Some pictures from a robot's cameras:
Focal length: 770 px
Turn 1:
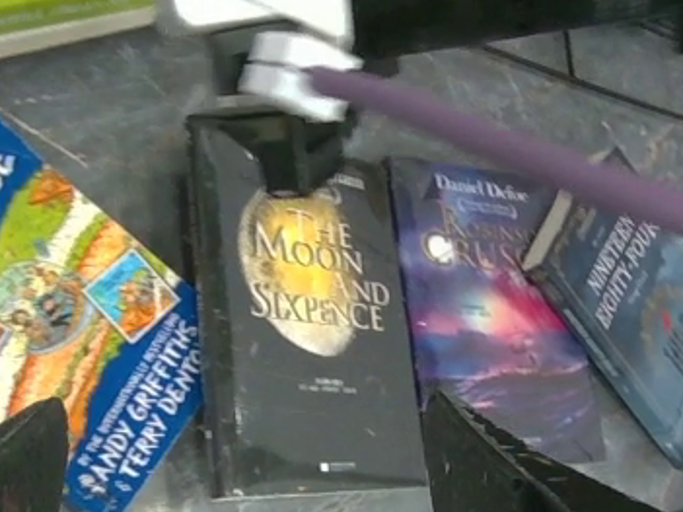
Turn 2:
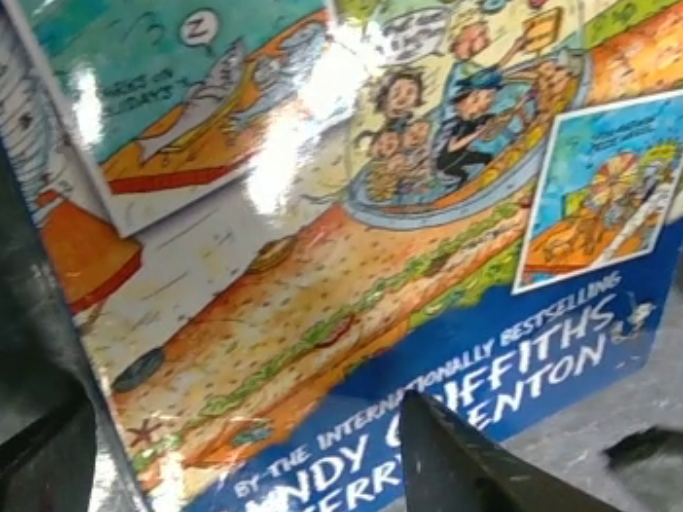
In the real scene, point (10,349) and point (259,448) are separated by 4.9 cm, point to point.
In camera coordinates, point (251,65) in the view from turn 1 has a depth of 19.5 cm.
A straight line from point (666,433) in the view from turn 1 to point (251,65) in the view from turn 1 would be 50.3 cm long.
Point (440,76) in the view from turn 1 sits 62.2 cm from the camera.
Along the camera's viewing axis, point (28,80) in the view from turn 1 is 44.2 cm out.
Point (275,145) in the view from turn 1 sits 25.5 cm from the camera.
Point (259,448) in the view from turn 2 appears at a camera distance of 14.0 cm.
